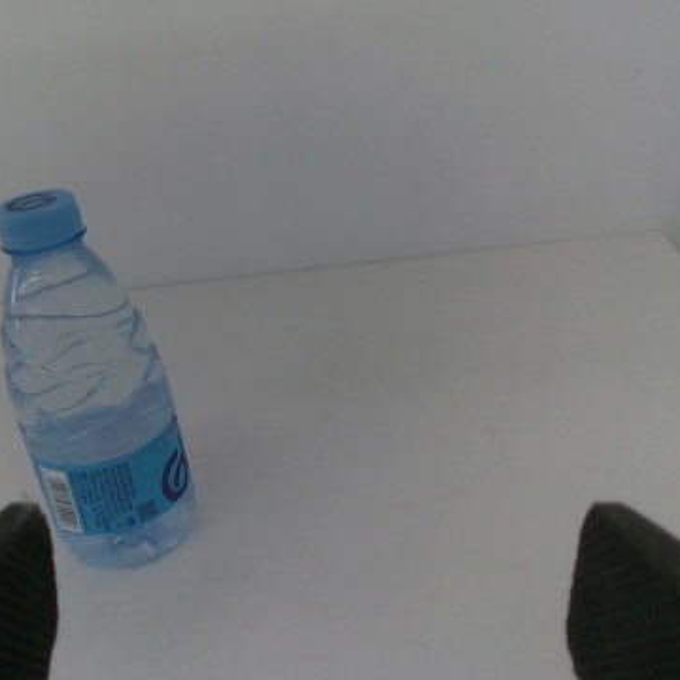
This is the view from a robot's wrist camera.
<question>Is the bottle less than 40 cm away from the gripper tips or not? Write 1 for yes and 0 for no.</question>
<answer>1</answer>
